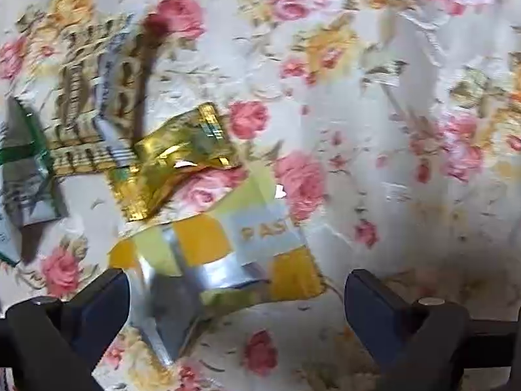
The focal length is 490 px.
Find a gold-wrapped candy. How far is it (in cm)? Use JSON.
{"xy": [190, 144], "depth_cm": 18.5}
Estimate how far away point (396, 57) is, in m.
0.169
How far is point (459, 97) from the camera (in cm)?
17.3
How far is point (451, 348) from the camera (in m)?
0.073
